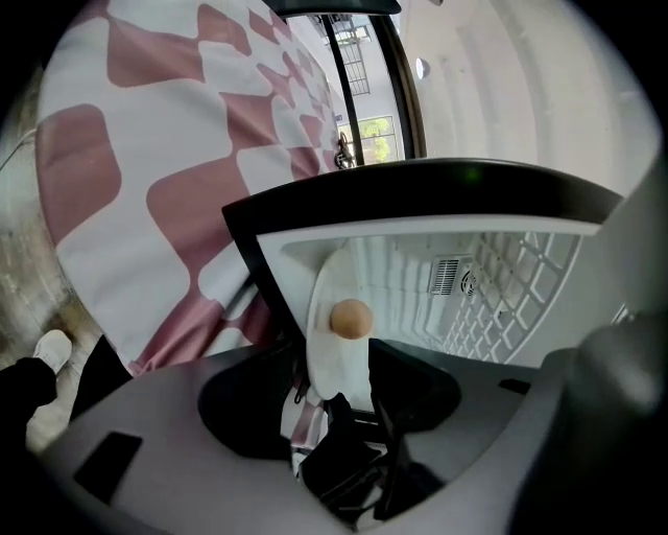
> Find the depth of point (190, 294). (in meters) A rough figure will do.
Maybe 0.08 m.
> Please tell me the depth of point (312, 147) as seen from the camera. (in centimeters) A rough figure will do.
It's 23 cm away.
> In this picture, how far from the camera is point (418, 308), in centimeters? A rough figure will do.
About 33 cm from the camera.
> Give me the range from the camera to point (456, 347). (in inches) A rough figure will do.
I'd say 10 in.
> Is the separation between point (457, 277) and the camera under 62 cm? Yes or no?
Yes
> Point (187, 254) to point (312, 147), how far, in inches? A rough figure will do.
Around 10 in, point to point.
